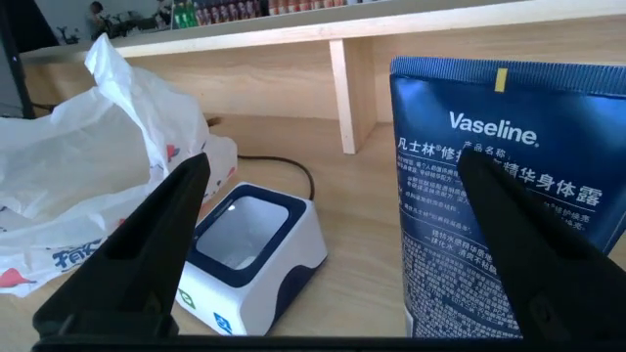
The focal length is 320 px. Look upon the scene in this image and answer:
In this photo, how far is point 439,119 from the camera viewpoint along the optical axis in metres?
0.12

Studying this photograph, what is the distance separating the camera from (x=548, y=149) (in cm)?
10.2

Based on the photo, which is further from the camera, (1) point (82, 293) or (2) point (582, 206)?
(2) point (582, 206)

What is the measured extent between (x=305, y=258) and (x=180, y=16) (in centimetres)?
219.2

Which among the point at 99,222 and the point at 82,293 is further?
the point at 99,222

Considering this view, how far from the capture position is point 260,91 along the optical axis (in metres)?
0.59

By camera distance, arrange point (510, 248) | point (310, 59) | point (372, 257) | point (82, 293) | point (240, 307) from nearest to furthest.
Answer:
point (82, 293)
point (510, 248)
point (240, 307)
point (372, 257)
point (310, 59)

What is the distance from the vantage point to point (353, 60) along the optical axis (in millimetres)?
397

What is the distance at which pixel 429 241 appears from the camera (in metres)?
0.14

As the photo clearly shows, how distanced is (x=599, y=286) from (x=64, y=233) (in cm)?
35.7

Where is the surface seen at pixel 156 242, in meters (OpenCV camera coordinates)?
(-0.040, 0.017, 0.082)

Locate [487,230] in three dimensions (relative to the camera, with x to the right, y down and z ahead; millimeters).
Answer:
(57, 17, 102)

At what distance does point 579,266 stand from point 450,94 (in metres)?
0.07

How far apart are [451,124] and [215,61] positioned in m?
0.57

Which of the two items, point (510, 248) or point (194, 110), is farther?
point (194, 110)

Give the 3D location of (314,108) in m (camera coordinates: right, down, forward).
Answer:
(0.006, -0.115, 0.540)

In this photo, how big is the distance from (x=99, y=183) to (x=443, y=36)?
51.2cm

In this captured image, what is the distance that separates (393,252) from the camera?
286 millimetres

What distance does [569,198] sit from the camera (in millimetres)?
102

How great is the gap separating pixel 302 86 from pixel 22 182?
16.09 inches

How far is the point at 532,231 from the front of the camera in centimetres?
8.2

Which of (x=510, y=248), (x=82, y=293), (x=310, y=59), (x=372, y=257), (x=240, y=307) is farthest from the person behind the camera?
(x=310, y=59)

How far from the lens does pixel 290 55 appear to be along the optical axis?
0.52 m
